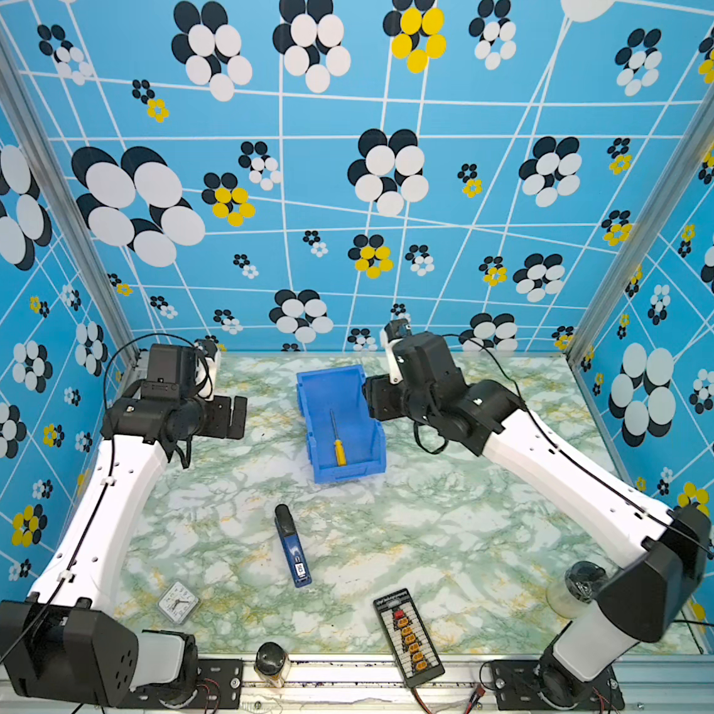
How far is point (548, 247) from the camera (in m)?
1.012
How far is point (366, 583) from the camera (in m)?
0.858
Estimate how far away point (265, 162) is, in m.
0.893
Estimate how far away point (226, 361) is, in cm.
123.2
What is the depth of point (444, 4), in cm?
71.4
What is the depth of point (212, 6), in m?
0.712
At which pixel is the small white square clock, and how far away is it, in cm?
(178, 602), 81.5 cm
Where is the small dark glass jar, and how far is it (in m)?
(271, 660), 0.678 m
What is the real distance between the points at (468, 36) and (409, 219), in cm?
31.6
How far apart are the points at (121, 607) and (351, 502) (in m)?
0.470
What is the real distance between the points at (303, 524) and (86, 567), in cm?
54.4
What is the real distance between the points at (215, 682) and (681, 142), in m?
1.248
